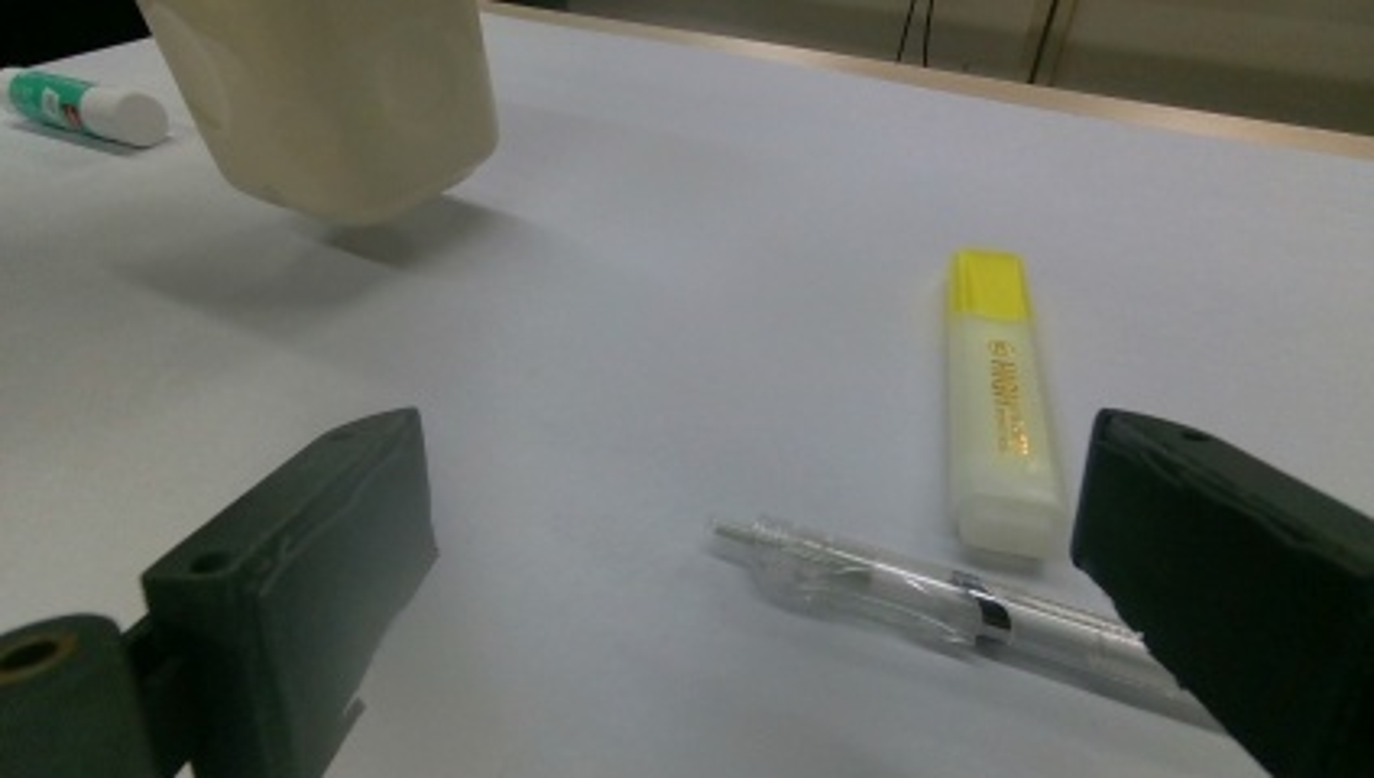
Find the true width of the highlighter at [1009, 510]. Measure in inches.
Around 0.9 in.
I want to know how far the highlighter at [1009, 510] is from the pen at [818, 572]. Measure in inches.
Around 1.8 in.
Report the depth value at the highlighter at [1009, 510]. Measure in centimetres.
Around 15.7 cm.
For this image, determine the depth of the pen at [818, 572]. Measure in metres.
Around 0.152 m.
